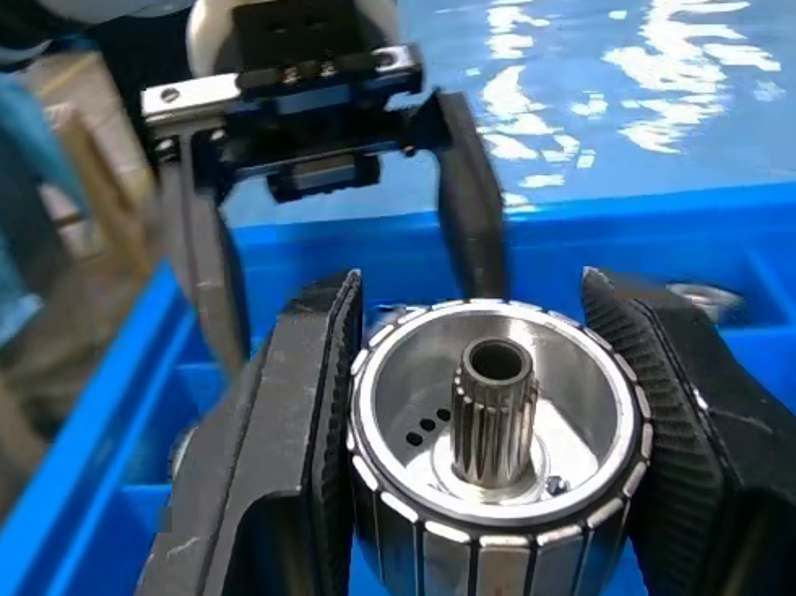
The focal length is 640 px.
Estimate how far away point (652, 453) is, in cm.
7.0
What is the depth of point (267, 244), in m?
0.26
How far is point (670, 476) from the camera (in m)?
0.07
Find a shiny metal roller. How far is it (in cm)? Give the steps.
Location: (494, 424)
Endpoints: (350, 455), (648, 455)
Size in pixels = 648 - 350 = 298 px
Actual size ~ 3.2 cm
Depth = focal length * actual size / size in pixels = 640 * 3.2 / 298 = 6.9 cm
